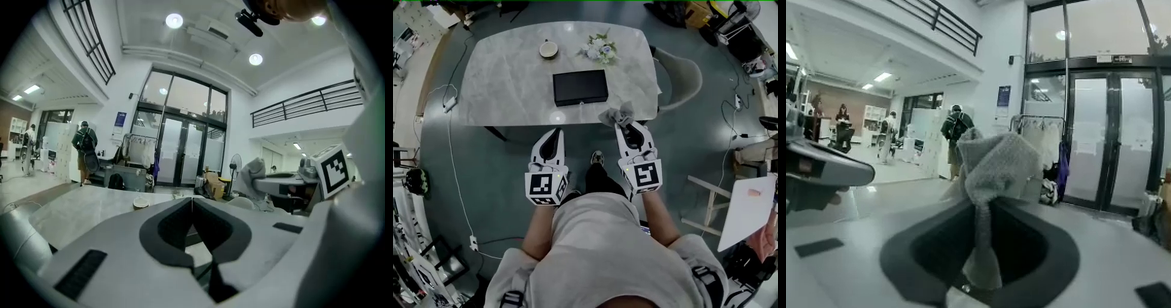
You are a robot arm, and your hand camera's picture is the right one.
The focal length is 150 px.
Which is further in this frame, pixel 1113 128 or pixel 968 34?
pixel 968 34

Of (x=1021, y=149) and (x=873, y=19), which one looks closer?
(x=1021, y=149)

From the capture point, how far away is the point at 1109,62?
1.895 meters

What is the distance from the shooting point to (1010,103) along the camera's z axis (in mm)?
2916

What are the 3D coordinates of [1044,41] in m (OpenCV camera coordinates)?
(1.443, -2.344, 2.597)

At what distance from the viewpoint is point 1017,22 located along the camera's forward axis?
2606mm

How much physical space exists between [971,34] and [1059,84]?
7.649 feet

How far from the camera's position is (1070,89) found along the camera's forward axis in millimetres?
2452

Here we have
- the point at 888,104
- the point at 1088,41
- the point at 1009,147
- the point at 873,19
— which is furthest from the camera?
the point at 888,104

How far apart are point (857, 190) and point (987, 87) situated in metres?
3.127

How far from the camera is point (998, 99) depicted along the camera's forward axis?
3081 mm

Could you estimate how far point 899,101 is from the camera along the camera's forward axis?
4.974 metres

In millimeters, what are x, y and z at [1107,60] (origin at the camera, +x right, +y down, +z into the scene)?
(2308, -1532, 1909)

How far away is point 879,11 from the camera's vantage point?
135.4 cm

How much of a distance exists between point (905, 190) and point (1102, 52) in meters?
3.490

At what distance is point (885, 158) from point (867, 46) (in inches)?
115.93

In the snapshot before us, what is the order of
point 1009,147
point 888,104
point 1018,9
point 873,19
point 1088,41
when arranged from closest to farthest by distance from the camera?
point 1009,147 → point 873,19 → point 1088,41 → point 1018,9 → point 888,104

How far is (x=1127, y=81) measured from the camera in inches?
70.94

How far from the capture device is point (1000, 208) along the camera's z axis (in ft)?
0.304

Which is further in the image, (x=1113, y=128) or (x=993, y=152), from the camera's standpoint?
(x=1113, y=128)

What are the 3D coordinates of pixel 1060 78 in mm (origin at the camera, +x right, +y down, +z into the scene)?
(1601, -1397, 2542)

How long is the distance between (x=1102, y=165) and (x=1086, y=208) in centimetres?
80.2

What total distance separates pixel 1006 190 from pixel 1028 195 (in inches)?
98.24
